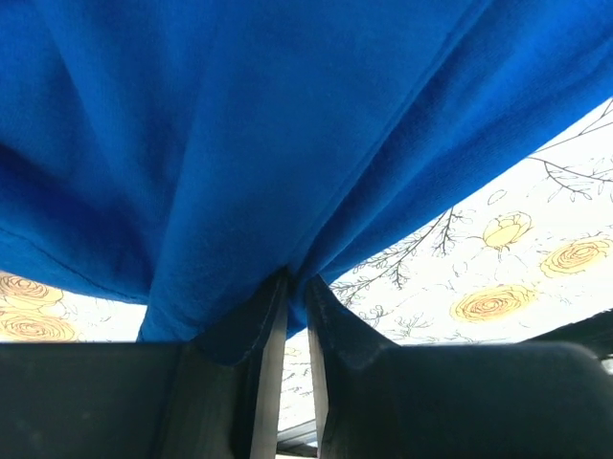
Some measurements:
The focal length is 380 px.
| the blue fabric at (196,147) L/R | left |
